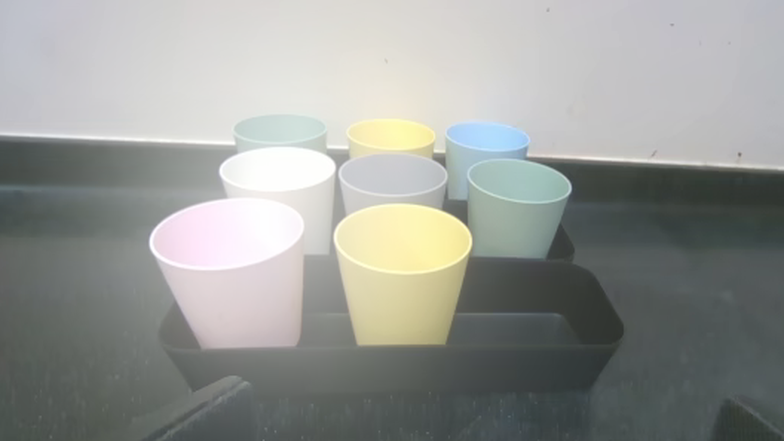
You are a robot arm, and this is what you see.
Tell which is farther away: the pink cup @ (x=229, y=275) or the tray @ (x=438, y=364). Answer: The tray
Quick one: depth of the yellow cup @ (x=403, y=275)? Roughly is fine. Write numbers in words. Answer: Nine inches
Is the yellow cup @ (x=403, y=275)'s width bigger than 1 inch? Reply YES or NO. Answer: YES
